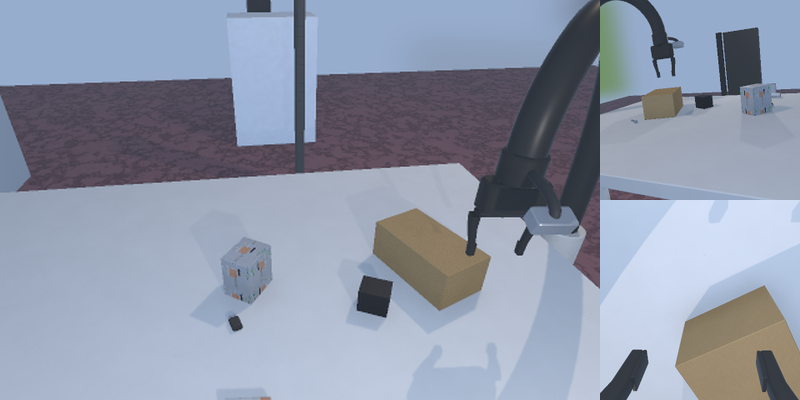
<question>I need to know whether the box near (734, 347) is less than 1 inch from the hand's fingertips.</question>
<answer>No</answer>
